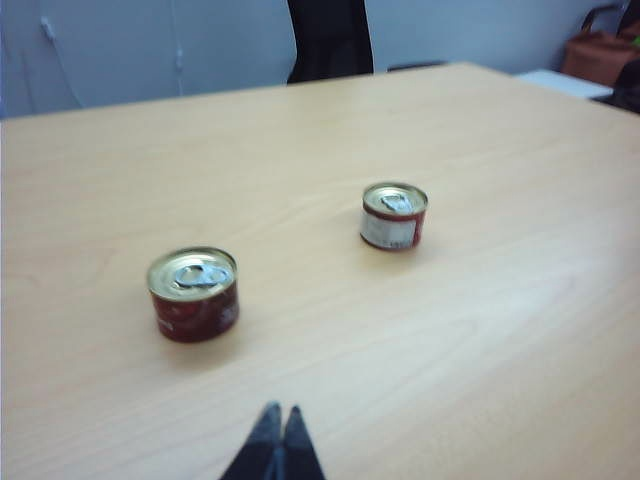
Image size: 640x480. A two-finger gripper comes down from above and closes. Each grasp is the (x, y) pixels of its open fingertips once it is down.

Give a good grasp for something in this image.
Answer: [[137, 320], [255, 296]]

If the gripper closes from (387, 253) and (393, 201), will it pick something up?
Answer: Yes

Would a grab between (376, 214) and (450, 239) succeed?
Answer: No

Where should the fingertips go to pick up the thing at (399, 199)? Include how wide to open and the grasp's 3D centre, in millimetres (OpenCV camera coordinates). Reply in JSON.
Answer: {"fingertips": [[348, 220], [435, 230]], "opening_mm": 76, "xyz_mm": [55, -14, 398]}

